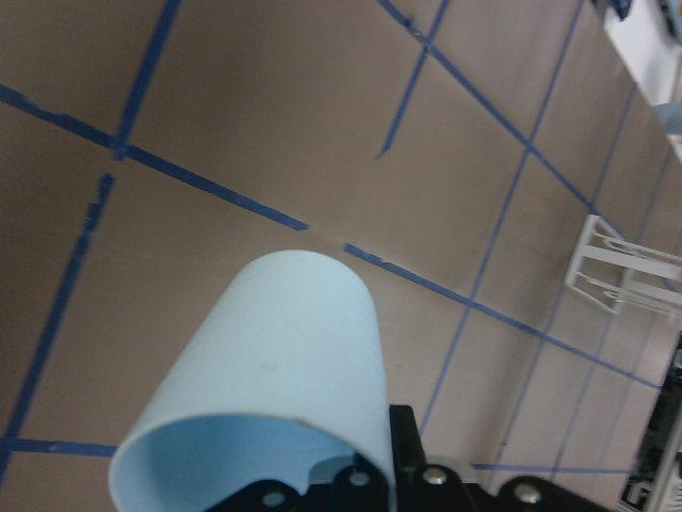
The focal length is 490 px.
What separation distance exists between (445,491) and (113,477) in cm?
8.0

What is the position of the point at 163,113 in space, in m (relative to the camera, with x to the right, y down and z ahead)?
(-0.139, -0.111, 0.380)

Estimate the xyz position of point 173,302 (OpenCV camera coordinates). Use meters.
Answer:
(-0.146, 0.038, 0.422)

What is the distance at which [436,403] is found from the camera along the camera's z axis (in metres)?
0.70

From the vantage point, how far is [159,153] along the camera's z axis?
15.16 inches

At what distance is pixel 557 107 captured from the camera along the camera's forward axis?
0.71 metres

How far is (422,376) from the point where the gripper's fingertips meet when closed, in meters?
0.52

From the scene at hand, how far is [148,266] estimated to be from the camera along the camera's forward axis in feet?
1.32

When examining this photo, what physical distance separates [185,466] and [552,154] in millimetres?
717

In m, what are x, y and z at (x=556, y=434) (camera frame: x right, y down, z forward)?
(0.423, 0.351, 0.983)

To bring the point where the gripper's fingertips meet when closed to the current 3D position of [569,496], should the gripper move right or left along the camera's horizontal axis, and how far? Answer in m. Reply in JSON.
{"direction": "right", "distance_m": 0.035}

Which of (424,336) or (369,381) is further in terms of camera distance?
(424,336)

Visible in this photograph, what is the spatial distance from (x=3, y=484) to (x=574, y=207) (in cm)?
81.5

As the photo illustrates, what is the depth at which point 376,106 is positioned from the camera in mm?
507

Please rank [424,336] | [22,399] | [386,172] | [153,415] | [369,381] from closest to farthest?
[153,415]
[369,381]
[22,399]
[386,172]
[424,336]

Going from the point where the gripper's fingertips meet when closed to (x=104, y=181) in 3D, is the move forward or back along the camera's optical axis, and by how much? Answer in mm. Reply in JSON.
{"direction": "forward", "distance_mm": 206}

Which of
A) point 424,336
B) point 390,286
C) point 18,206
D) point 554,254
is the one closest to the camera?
point 18,206

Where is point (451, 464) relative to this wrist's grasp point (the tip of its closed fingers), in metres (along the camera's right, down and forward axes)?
(0.015, -0.005, -0.035)

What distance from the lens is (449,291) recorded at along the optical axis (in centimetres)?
65.6

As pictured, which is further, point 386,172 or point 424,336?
point 424,336

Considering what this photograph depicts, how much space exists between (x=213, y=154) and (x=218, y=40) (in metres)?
0.09

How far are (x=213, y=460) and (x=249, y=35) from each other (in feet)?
1.16

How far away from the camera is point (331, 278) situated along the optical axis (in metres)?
0.17

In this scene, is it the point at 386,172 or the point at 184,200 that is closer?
the point at 184,200

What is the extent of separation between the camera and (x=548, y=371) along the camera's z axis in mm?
900

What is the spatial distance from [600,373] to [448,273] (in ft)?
2.04

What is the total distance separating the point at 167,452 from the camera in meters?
0.14
